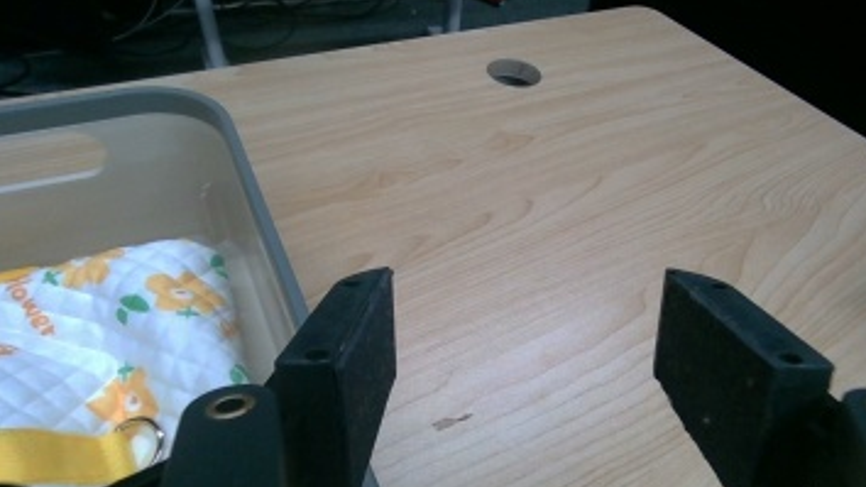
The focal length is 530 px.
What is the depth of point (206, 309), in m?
0.23
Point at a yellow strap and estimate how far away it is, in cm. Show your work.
Position in the image: (20, 456)
Edge pixels: (46, 431), (47, 482)
Size in the image = √((47 − 46)² + (482 − 431)²) = 51 px
True size ≈ 1.7 cm
Depth = focal length × true size / size in the image = 530 × 1.7 / 51 = 17.7 cm
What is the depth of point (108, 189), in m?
0.26
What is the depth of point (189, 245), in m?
0.25
